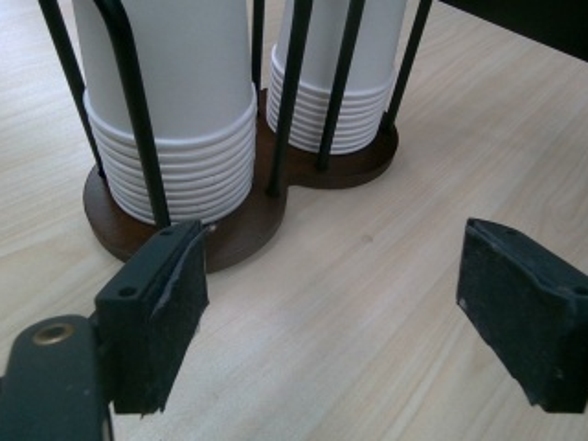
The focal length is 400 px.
**Question:** Estimate the camera's range to the surface at (151, 149).
1) 0.10 meters 2) 0.14 meters
**Answer:** 2

**Question:** Given 0.08 meters, is the surface at (10, 223) nearer the camera than that?
1) No 2) Yes
**Answer:** 1

**Question:** Depth check: which is nearer the camera, the surface at (587, 67) or the surface at (37, 296)?
1) the surface at (37, 296) 2) the surface at (587, 67)
**Answer:** 1

**Question:** dist the surface at (355, 412) to the surface at (37, 296)?
1) 0.15 meters 2) 0.29 meters 3) 0.56 meters
**Answer:** 1

**Question:** Which is more close to camera, the surface at (355, 412) or the surface at (326, 136)?
1) the surface at (326, 136) 2) the surface at (355, 412)
**Answer:** 2

